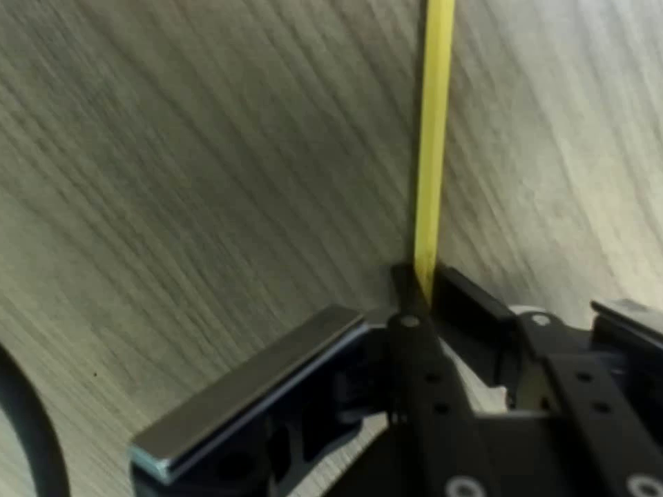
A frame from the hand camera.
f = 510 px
Which lies at a shorter distance from the camera: the pencil at column 432, row 139 or the point at column 182, row 248?
pencil at column 432, row 139
what is distance of the point at column 601, row 223 to the camera
Report lengths in inches. A rough figure will do. Number only.
6
Please report the distance between the lens and the point at column 264, row 152. Report lengths in inches. A rough figure will do. Number only.
6
distance from camera to the point at column 542, row 458 (inches)? A rough figure will do. Number only.
3
